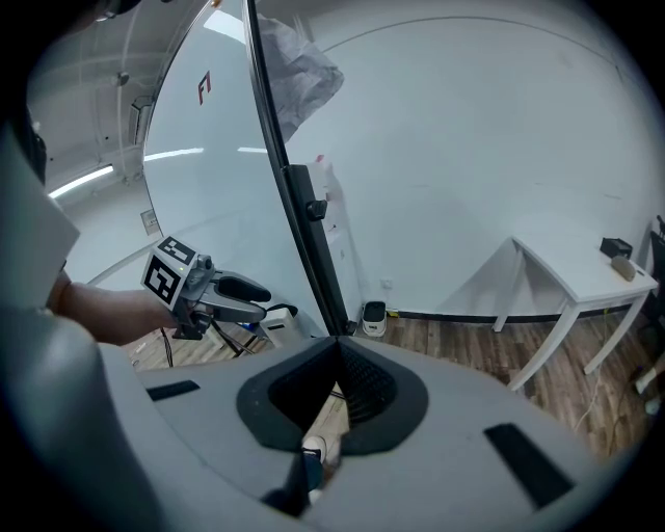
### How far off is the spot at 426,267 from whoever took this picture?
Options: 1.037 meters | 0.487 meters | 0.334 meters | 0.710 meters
1.037 meters

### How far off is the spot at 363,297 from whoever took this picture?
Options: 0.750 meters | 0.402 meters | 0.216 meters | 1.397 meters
1.397 meters

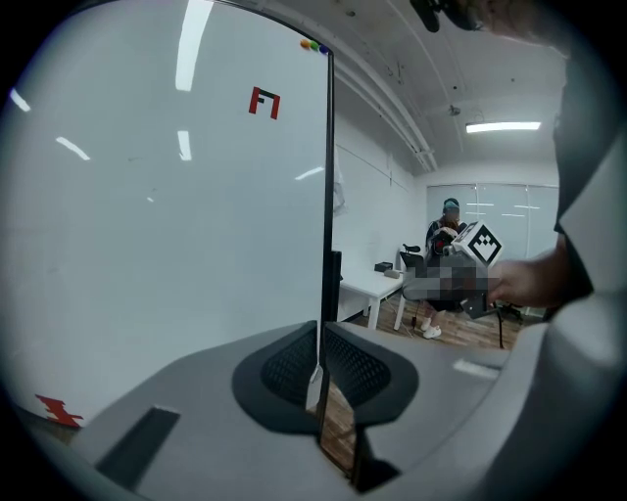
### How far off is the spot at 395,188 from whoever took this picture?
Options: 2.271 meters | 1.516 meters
2.271 meters

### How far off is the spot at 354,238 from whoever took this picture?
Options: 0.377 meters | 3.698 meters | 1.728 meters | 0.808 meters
1.728 meters

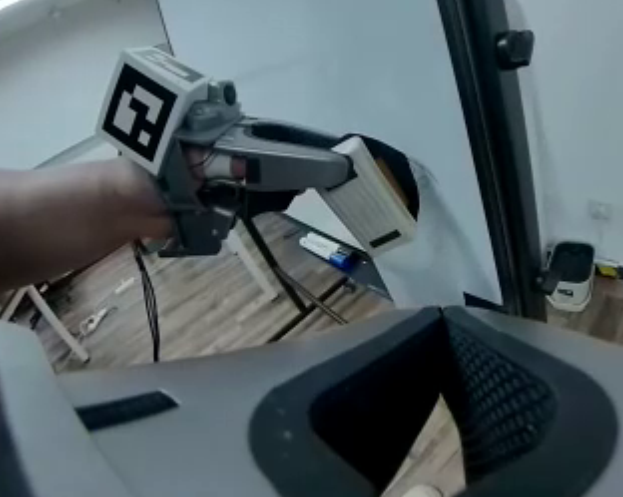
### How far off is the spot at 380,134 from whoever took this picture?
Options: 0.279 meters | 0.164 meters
0.279 meters

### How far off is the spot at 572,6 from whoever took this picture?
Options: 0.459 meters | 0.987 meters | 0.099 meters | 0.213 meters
0.459 meters

